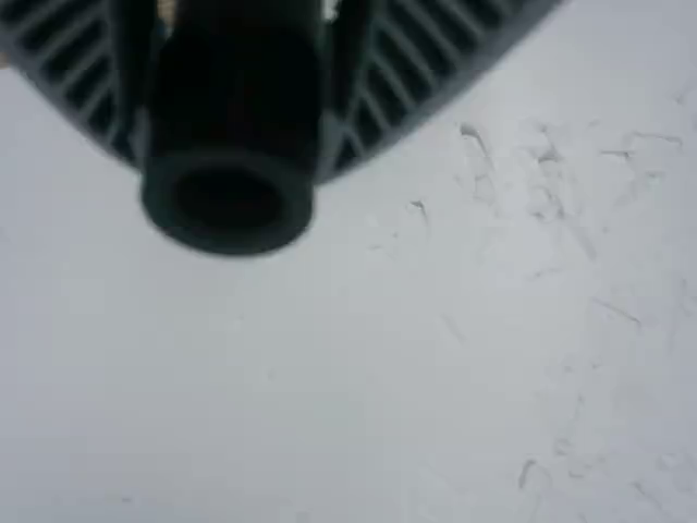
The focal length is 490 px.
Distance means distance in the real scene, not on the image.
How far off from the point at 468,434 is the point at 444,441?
12 mm

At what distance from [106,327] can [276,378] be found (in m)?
0.086

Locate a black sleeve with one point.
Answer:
(230, 173)

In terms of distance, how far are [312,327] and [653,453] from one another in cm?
17.1

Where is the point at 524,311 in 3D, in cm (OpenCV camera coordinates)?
(8.4, 2.7, 22.9)

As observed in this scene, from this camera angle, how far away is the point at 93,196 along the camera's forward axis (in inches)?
9.39

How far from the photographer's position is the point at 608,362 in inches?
9.04

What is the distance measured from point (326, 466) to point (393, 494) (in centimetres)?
3.5

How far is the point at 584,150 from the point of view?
225mm

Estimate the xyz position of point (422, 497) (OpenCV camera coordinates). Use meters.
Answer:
(0.038, 0.116, 0.238)

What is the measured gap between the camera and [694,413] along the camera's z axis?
0.750 ft

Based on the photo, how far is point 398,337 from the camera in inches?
9.19

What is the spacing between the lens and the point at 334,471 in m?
0.239

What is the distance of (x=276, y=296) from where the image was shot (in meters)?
0.236

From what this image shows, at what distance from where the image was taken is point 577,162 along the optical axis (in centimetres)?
22.5
